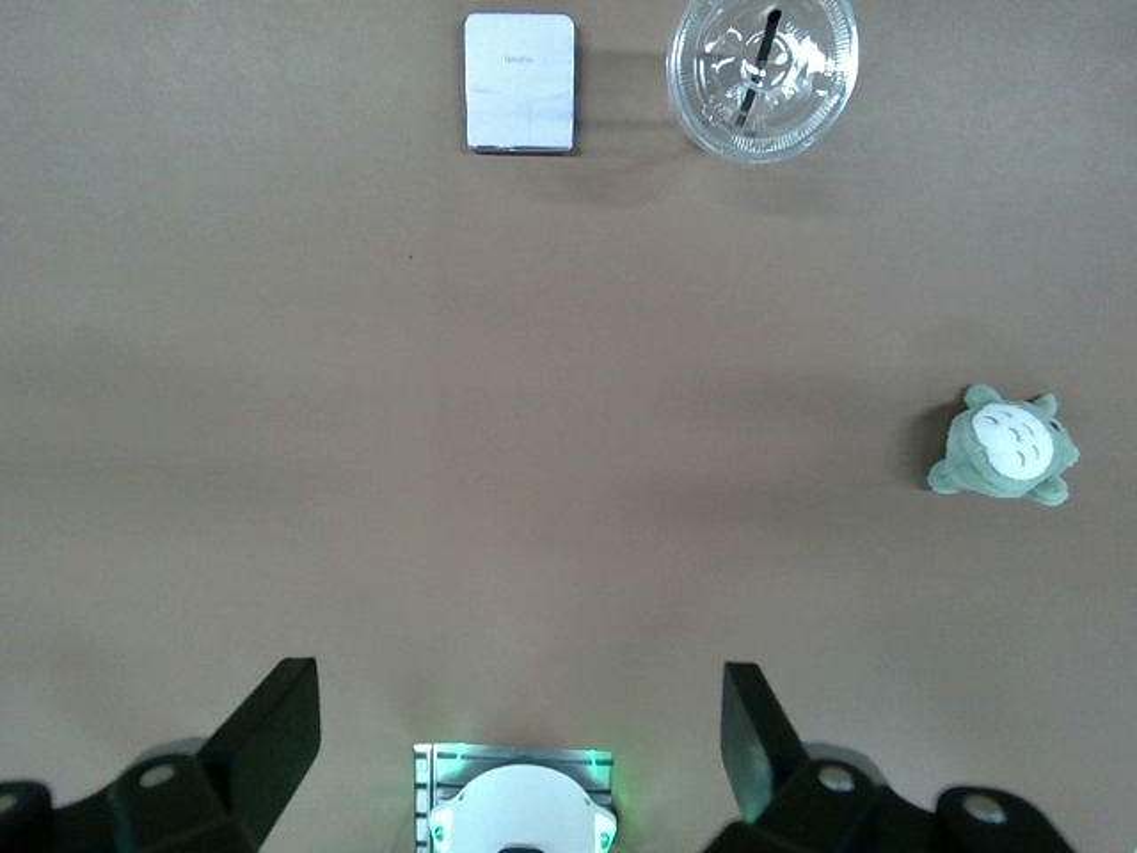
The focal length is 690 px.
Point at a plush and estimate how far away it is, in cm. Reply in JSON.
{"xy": [1008, 445], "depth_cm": 52.3}
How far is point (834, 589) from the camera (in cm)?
62.4
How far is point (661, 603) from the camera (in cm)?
62.6
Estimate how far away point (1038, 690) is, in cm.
66.4
